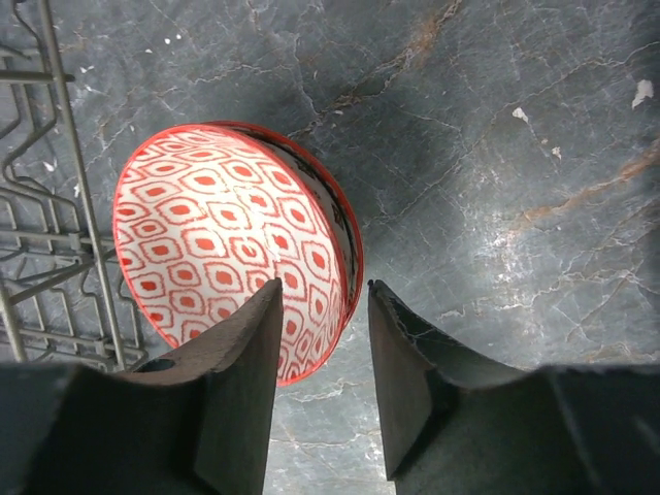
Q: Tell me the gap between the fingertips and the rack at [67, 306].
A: Roughly 25.0 centimeters
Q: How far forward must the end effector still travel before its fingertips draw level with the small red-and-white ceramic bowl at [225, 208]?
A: Roughly 6.2 centimeters
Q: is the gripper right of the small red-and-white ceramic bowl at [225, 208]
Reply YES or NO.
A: YES
